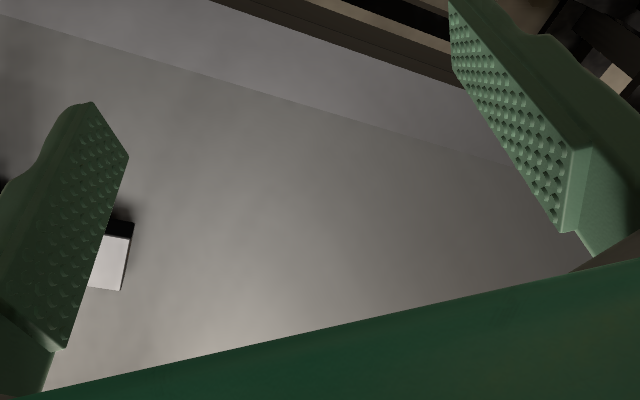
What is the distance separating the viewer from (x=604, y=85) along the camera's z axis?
8.7 cm

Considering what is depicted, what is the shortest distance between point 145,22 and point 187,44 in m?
0.03

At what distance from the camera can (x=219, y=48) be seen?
1.030ft

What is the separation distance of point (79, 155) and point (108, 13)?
207mm

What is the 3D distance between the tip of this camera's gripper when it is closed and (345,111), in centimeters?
21.9

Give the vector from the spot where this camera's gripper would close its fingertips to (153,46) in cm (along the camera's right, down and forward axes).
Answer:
(-9.5, -6.6, 16.7)

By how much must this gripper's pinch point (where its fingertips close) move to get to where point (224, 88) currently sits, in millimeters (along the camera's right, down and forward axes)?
(-59, -51, 219)

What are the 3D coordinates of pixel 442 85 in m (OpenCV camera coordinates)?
(0.090, -0.084, 0.349)

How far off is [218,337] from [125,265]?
180 millimetres

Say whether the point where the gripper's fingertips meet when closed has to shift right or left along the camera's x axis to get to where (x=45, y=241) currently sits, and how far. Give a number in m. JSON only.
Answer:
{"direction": "left", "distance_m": 0.047}

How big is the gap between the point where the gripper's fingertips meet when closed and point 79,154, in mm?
57

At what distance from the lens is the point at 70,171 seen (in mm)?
120

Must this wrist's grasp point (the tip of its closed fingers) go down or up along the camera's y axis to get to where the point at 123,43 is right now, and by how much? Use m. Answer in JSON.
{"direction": "up", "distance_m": 0.067}

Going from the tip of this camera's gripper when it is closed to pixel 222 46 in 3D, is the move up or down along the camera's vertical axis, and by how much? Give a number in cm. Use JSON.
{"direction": "up", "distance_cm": 6.7}

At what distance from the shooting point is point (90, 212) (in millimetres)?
124

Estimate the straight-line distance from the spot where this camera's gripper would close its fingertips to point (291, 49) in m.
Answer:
0.19

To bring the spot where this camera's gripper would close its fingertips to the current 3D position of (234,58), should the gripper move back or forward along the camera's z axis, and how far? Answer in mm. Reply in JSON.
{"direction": "forward", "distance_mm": 178}

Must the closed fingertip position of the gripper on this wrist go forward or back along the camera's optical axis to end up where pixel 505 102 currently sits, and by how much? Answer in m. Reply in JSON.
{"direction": "back", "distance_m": 0.039}

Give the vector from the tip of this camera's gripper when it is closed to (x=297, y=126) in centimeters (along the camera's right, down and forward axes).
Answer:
(-0.5, -2.6, 24.8)

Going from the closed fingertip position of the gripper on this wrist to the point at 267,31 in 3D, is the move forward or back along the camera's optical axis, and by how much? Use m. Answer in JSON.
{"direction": "forward", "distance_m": 0.168}
